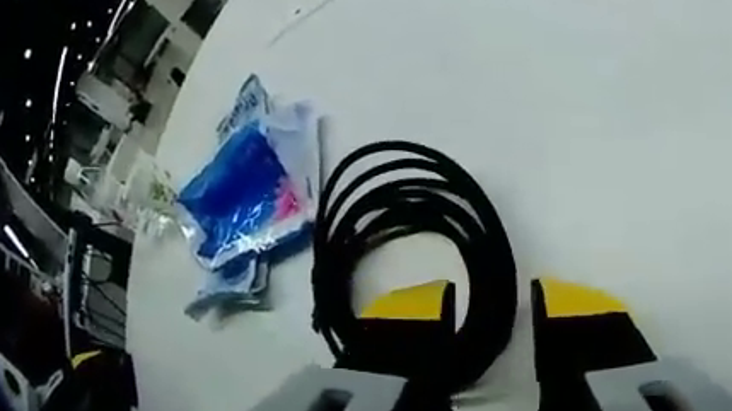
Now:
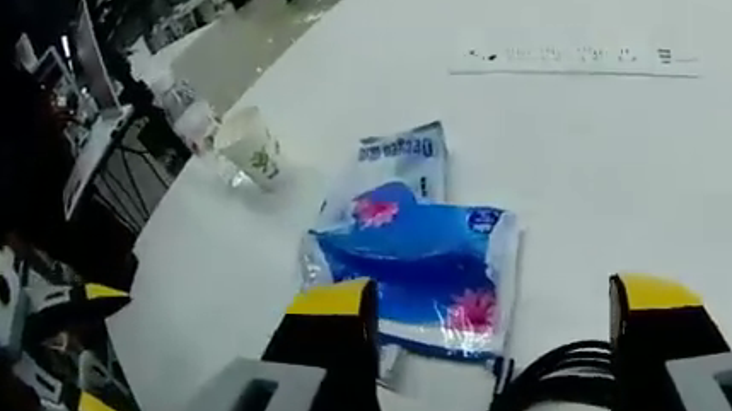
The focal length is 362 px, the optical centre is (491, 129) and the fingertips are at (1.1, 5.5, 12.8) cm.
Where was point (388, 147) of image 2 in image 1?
[231, 120]
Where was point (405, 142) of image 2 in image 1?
[239, 106]
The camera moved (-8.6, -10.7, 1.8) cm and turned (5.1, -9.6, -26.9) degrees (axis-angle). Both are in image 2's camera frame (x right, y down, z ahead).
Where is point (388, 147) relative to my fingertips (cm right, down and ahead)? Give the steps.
Same point in image 1: (231, 120)
Lens distortion: too large to triangulate
Depth ≈ 33.0 cm
Right of the camera ≈ -9.7 cm
Down from the camera ≈ 1.7 cm
Offset = (right, down, depth) − fingertips = (-9.7, 1.7, 33.0) − (1.1, 5.5, 12.8) = (-10.8, -3.8, 20.2) cm
If I closed now, would that point be between the fingertips? no
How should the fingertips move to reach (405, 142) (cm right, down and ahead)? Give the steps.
Same point in image 1: (239, 106)
Lens distortion: too large to triangulate
Depth ≈ 32.1 cm
Right of the camera ≈ -7.8 cm
Down from the camera ≈ 1.1 cm
Offset = (right, down, depth) − fingertips = (-7.8, 1.1, 32.1) − (1.1, 5.5, 12.8) = (-8.9, -4.4, 19.3) cm
If I closed now, would that point be between the fingertips? no
